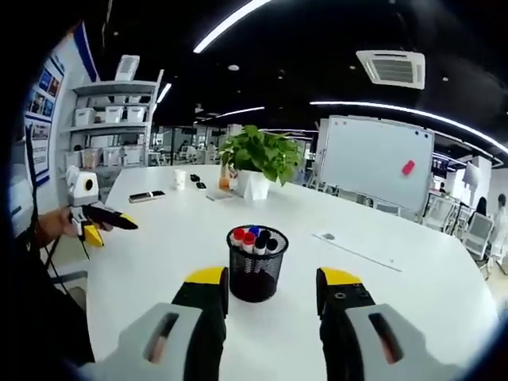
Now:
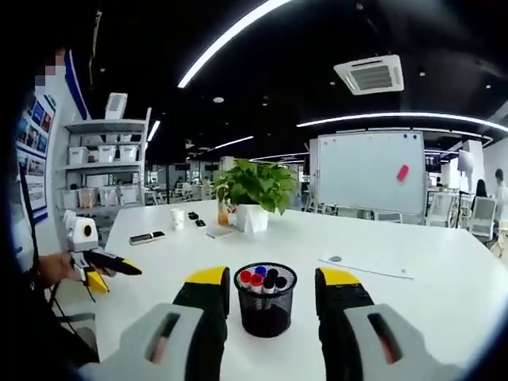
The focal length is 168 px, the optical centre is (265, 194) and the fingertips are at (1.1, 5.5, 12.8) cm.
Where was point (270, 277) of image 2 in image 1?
[262, 237]
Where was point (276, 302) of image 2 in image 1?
[265, 265]
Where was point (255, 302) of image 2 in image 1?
[245, 262]
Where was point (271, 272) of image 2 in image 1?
[264, 233]
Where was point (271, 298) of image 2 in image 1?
[261, 259]
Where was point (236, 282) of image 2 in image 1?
[229, 241]
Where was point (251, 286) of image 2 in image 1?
[242, 244]
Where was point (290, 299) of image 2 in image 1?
[280, 263]
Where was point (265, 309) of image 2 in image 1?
[254, 272]
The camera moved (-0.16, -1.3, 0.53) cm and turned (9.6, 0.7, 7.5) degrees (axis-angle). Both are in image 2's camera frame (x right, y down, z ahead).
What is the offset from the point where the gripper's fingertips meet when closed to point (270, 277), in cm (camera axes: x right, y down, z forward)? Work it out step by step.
In image 1: (262, 237)
Lens distortion: small
Corrected for the turn = (262, 237) rotated by (-9.6, -0.7, -7.5) degrees = (268, 269)
Parallax in y = 269 - 277 = -8 px, too small to triangulate
Depth by eye ~ 17.7 cm
Right of the camera ~ 0.6 cm
Down from the camera ~ 9.5 cm
From the fingertips = (right, down, depth) - fingertips = (0.6, 9.5, 17.7) - (1.1, 5.5, 12.8) = (-0.5, 4.0, 4.9) cm
Is that point where the fingertips would close? no
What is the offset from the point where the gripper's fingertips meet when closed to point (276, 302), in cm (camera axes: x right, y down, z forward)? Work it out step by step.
In image 1: (265, 265)
Lens distortion: too large to triangulate
Depth by eye ~ 18.1 cm
Right of the camera ~ 1.4 cm
Down from the camera ~ 13.6 cm
From the fingertips = (right, down, depth) - fingertips = (1.4, 13.6, 18.1) - (1.1, 5.5, 12.8) = (0.3, 8.1, 5.3) cm
Is that point where the fingertips would close? no
